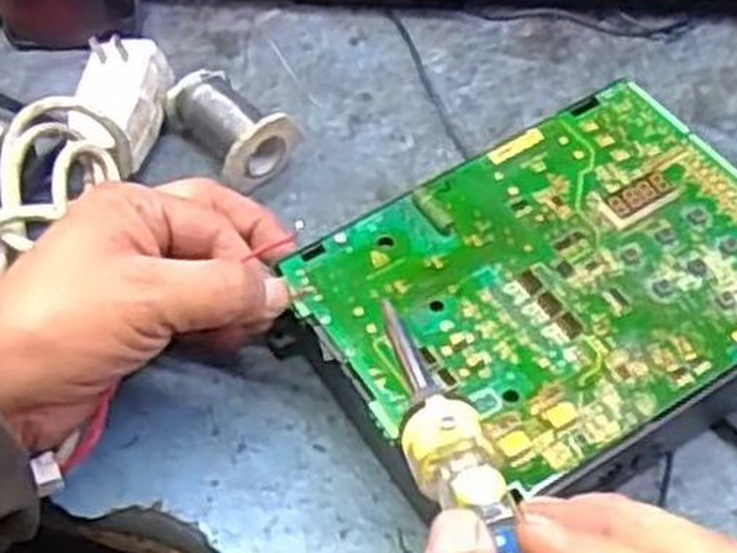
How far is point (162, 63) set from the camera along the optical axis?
1.876 feet

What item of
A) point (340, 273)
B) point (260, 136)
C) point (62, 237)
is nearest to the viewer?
point (62, 237)

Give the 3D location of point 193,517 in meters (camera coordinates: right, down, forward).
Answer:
(-0.073, 0.100, 0.452)

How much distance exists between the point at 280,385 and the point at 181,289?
0.100m

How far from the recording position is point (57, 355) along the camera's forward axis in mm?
398

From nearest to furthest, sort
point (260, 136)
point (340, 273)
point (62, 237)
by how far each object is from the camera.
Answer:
point (62, 237) < point (340, 273) < point (260, 136)

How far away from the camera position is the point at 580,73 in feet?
2.025

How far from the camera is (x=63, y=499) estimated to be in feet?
1.485

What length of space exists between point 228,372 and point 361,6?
0.255 meters

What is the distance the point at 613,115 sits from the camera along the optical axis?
51.5cm

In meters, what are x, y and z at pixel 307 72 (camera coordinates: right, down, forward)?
(-0.035, -0.115, 0.610)

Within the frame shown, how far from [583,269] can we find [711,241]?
0.188 ft

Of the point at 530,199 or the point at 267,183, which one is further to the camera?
the point at 267,183

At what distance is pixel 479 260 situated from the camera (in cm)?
46.9

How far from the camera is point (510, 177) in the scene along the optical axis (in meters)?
0.495

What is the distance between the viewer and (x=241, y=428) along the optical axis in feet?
1.563

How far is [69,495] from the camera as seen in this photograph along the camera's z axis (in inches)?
17.91

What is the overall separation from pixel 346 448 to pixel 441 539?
0.635 ft

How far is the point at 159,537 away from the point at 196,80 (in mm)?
237

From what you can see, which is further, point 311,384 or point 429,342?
point 311,384

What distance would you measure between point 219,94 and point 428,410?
280 mm

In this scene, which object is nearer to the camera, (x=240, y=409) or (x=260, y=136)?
(x=240, y=409)

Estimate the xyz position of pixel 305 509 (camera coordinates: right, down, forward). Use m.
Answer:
(-0.026, 0.097, 0.457)
